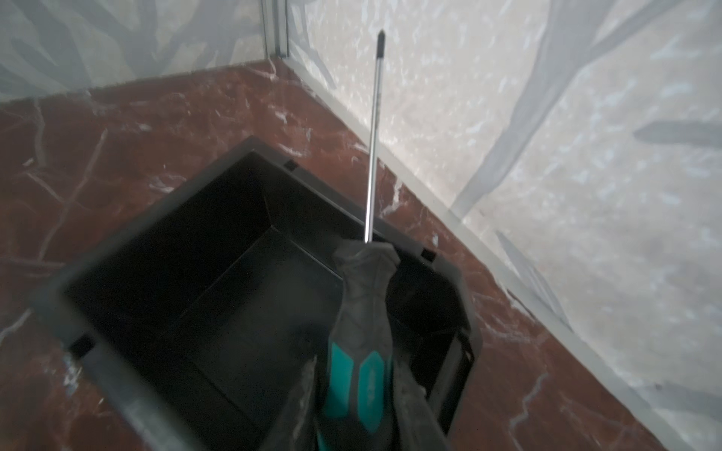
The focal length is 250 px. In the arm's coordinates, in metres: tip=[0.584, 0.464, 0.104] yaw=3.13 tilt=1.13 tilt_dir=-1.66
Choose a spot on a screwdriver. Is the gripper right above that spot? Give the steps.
Screwdriver: pixel (354, 418)
Spot straight below the gripper: (349, 371)
Error right in the image ≈ -0.002 m
Error up in the image ≈ -0.014 m
Image right, in the arm's axes = (cos(yaw), sin(yaw)) = (cos(3.13), sin(3.13)) = (-1.000, 0.012)
Image up, in the arm's axes = (-sin(yaw), cos(yaw)) = (-0.012, -1.000)
Move = error right × image right + error up × image up = -0.002 × (-1.000, 0.012) + (-0.014) × (-0.012, -1.000) = (0.002, 0.014) m
Goal = tip + move = (0.584, 0.464) + (0.002, 0.014) = (0.586, 0.478) m
Length of the move = √(0.002² + 0.014²) = 0.014 m
Lined up (within 0.02 m)? 0.014 < 0.02, so yes
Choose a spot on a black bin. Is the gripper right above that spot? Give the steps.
Black bin: pixel (191, 314)
Spot straight below the gripper: (349, 371)
Error right in the image ≈ -0.095 m
Error up in the image ≈ 0.044 m
Image right, in the arm's axes = (cos(yaw), sin(yaw)) = (cos(3.13), sin(3.13)) = (-1.000, 0.012)
Image up, in the arm's axes = (-sin(yaw), cos(yaw)) = (-0.012, -1.000)
Move = error right × image right + error up × image up = -0.095 × (-1.000, 0.012) + 0.044 × (-0.012, -1.000) = (0.094, -0.045) m
Goal = tip + move = (0.584, 0.464) + (0.094, -0.045) = (0.678, 0.419) m
Length of the move = √(0.094² + (-0.045)²) = 0.104 m
Lined up (within 0.02 m)? 0.104 ≥ 0.02, so no
